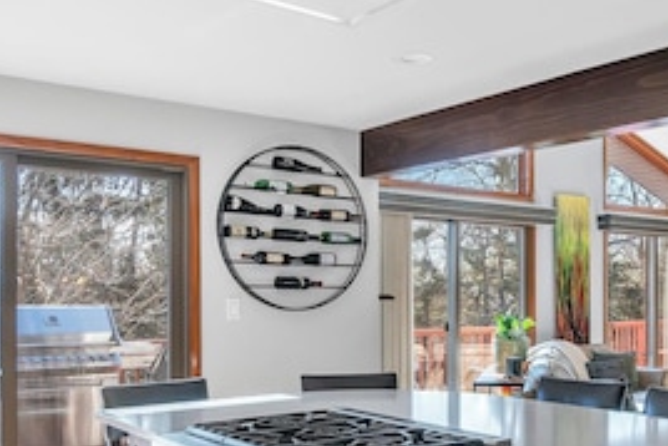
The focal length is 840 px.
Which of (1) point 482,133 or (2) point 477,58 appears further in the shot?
(1) point 482,133

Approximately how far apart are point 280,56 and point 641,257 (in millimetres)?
5877

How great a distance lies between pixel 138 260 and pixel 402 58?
73.9 inches

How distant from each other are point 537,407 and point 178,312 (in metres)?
2.30

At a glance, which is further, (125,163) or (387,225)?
(387,225)

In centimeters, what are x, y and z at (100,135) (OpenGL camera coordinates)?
(-113, 43, -448)

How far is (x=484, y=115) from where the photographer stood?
4.29m

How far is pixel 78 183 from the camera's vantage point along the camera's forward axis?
4.53 m

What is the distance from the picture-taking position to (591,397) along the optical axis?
10.6ft

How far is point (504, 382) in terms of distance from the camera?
577 cm

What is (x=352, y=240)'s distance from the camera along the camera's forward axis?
5154mm

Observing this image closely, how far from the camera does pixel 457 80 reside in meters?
3.96

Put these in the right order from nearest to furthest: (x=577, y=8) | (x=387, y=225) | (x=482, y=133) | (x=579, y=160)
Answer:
(x=577, y=8), (x=482, y=133), (x=387, y=225), (x=579, y=160)

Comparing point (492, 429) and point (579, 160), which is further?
point (579, 160)

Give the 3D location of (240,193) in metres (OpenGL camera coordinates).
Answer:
(-0.49, 0.16, -4.80)

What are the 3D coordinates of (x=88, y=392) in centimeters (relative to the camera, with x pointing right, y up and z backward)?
(-122, -87, -451)

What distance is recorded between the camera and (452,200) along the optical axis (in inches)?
268

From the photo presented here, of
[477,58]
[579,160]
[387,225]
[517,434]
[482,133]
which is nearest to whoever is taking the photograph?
[517,434]

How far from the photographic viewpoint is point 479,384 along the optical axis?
19.4 feet

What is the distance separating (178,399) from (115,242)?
1.27 metres

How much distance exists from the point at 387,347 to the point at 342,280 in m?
1.30

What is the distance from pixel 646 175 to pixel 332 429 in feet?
22.7

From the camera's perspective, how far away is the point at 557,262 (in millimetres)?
7495
